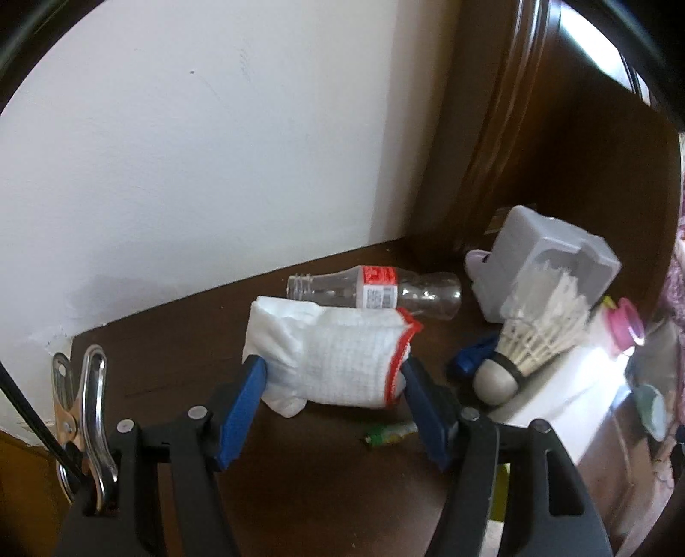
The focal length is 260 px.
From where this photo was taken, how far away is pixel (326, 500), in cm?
I'd estimate 8.9 centimeters.
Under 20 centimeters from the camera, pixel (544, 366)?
yes
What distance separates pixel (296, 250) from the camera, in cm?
Approximately 16.4 centimeters.
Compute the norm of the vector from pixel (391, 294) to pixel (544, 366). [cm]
About 9.4 centimeters, straight-line.
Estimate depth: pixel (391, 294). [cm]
Maybe 13.0 centimeters.
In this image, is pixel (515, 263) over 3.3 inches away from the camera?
yes
